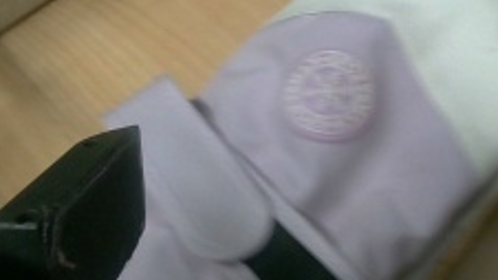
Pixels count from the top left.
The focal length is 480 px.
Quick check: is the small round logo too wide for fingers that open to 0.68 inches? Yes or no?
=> yes
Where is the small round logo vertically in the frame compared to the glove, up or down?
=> up
